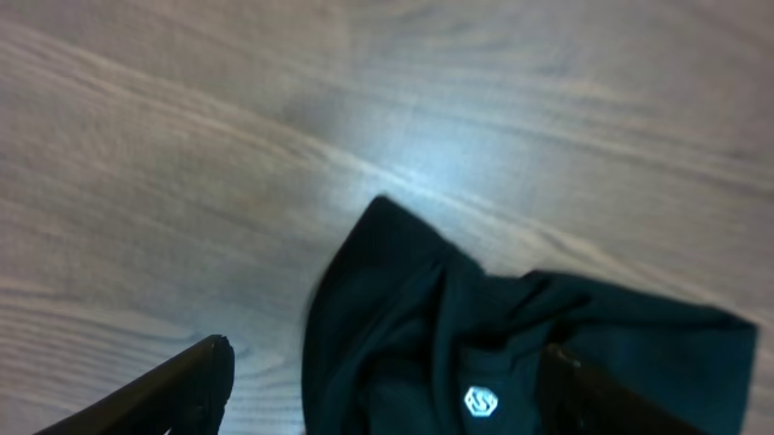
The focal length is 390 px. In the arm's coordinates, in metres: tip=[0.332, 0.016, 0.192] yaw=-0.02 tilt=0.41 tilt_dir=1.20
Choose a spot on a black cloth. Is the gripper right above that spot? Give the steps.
Black cloth: pixel (426, 328)
Spot straight below the gripper: (345, 244)
Gap right in the image ≈ 0.057 m
Gap up in the image ≈ -0.057 m
Image right, in the arm's axes = (cos(yaw), sin(yaw)) = (cos(-0.02), sin(-0.02)) = (1.000, -0.020)
Image up, in the arm's axes = (-sin(yaw), cos(yaw)) = (0.020, 1.000)
Move = gap right × image right + gap up × image up = 0.057 × (1.000, -0.020) + (-0.057) × (0.020, 1.000) = (0.056, -0.058) m
Goal = tip + move = (0.332, 0.016) + (0.056, -0.058) = (0.388, -0.042) m
Length of the move = √(0.056² + (-0.058)²) = 0.081 m
Lined up (within 0.02 m)? 0.081 ≥ 0.02, so no
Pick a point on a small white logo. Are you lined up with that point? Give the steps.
Small white logo: pixel (479, 396)
Spot straight below the gripper: (345, 244)
Gap right in the image ≈ 0.082 m
Gap up in the image ≈ -0.089 m
Image right, in the arm's axes = (cos(yaw), sin(yaw)) = (cos(-0.02), sin(-0.02)) = (1.000, -0.020)
Image up, in the arm's axes = (-sin(yaw), cos(yaw)) = (0.020, 1.000)
Move = gap right × image right + gap up × image up = 0.082 × (1.000, -0.020) + (-0.089) × (0.020, 1.000) = (0.080, -0.091) m
Goal = tip + move = (0.332, 0.016) + (0.080, -0.091) = (0.412, -0.075) m
Length of the move = √(0.080² + (-0.091)²) = 0.121 m
Lined up (within 0.02 m)? 0.121 ≥ 0.02, so no
